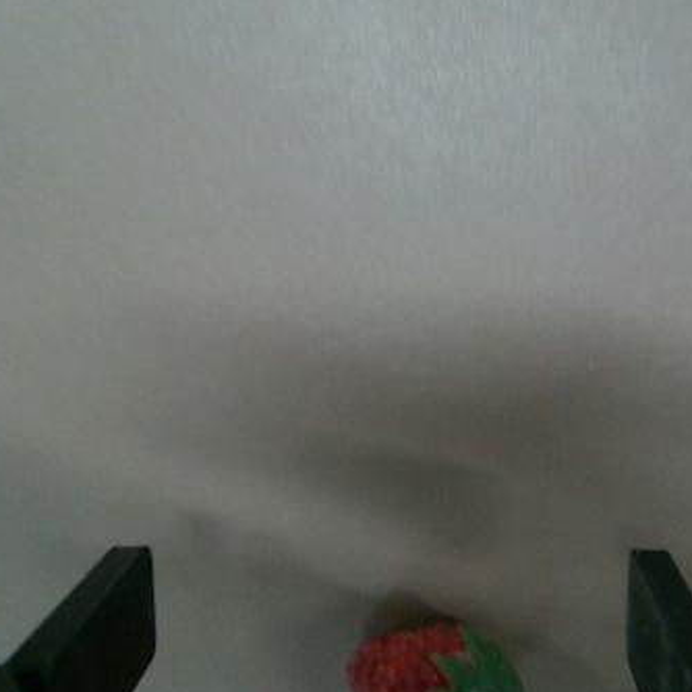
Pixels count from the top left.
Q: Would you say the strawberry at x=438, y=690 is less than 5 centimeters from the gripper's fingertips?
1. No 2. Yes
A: 2.
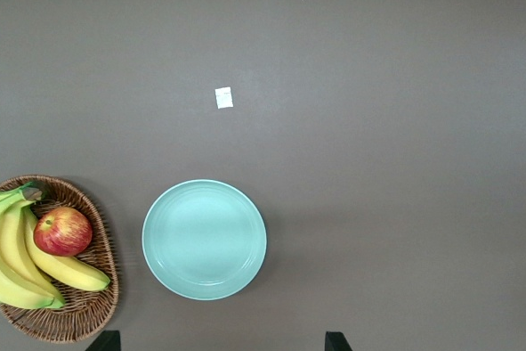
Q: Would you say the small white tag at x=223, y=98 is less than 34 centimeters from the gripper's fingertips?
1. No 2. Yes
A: 1.
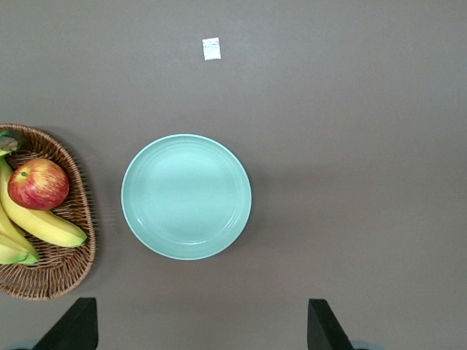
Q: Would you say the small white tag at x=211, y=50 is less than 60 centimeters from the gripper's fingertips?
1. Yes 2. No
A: 1.
